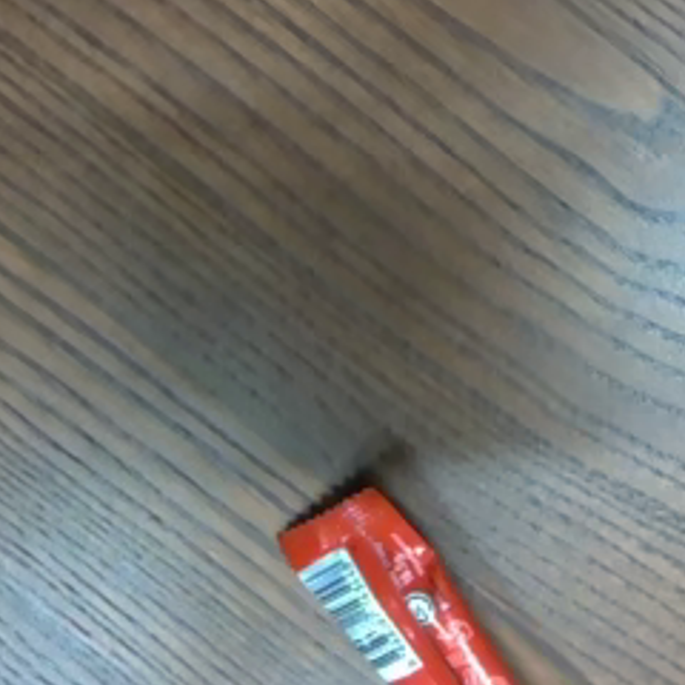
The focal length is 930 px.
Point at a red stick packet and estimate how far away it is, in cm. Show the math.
Pixel: (358, 552)
Edges: (368, 661), (456, 589)
Size in pixels = sqrt((456 - 368)^2 + (661 - 589)^2) = 114 px
Real size ≈ 2.7 cm
Depth = focal length * real size / size in pixels = 930 * 2.7 / 114 = 22.0 cm
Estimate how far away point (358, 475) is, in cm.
22.7
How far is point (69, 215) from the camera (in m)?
0.224
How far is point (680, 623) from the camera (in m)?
0.227
